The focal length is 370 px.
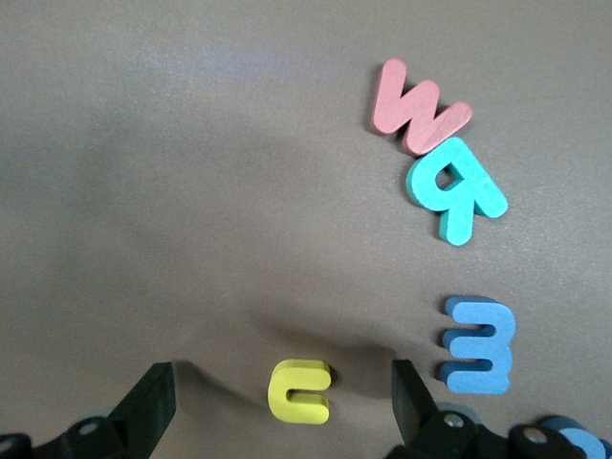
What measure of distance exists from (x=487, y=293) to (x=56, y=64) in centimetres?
18.8

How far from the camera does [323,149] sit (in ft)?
0.46

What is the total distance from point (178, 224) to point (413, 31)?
0.376ft

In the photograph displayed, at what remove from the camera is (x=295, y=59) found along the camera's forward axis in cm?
13.7

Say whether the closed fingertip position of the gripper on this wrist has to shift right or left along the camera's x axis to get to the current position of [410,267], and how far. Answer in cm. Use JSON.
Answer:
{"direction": "right", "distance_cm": 5.1}

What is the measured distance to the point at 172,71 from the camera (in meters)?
0.14

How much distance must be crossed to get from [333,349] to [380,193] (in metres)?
0.07

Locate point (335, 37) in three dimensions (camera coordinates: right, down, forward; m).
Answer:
(0.010, -0.071, 0.136)

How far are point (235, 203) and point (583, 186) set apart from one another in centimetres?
13.3

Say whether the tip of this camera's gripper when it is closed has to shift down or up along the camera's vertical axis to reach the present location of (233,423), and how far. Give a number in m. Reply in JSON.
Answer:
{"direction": "down", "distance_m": 0.021}

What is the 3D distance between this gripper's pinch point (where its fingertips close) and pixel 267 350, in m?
0.02

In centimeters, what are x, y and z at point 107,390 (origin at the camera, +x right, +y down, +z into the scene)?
(-8.4, 6.7, 15.4)

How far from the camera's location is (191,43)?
0.14m

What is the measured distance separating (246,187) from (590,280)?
139mm

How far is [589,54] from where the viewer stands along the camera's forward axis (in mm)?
134

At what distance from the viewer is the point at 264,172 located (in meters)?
0.14

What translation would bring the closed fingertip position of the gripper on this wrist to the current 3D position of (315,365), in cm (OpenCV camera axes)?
(1.4, -0.6, -1.8)

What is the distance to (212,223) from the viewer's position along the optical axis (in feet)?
0.47

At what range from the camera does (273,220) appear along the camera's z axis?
5.67 inches

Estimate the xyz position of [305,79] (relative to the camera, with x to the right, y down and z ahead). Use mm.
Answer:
(-1, -56, 138)

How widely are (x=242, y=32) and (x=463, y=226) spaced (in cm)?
10.8

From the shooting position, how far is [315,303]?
5.80 inches
